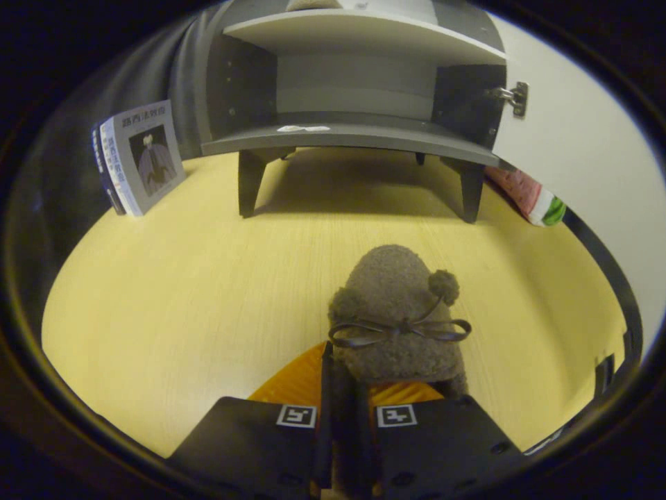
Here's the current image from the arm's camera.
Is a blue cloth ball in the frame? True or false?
false
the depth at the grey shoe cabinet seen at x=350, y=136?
205 millimeters.
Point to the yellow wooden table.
x=177, y=298
